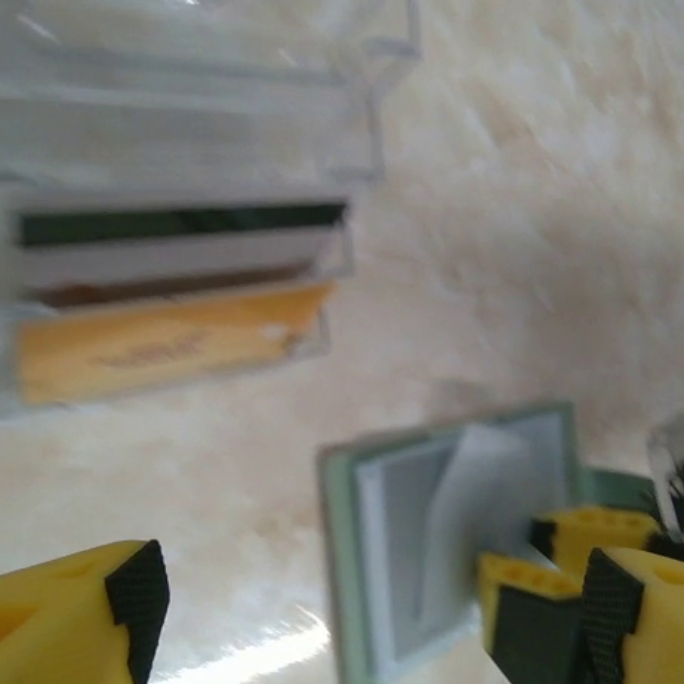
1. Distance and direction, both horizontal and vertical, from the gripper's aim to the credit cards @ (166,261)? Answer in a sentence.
Lining up the fingers on the credit cards @ (166,261) means moving them 54 mm left and 29 mm up.
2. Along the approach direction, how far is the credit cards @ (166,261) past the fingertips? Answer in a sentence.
The gripper's remaining advance to be level with the credit cards @ (166,261) is 77 mm.
